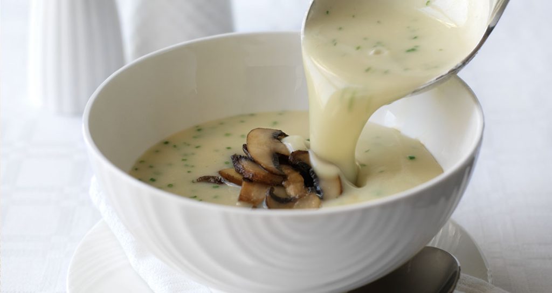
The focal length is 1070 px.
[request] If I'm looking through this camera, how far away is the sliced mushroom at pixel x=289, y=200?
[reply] approx. 0.418 meters
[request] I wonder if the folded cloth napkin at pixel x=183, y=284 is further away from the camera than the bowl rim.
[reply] yes
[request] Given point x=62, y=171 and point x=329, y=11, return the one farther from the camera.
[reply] point x=62, y=171
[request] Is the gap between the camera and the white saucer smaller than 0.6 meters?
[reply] yes
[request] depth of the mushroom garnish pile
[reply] approx. 0.435 meters
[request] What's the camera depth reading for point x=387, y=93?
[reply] approx. 0.425 meters
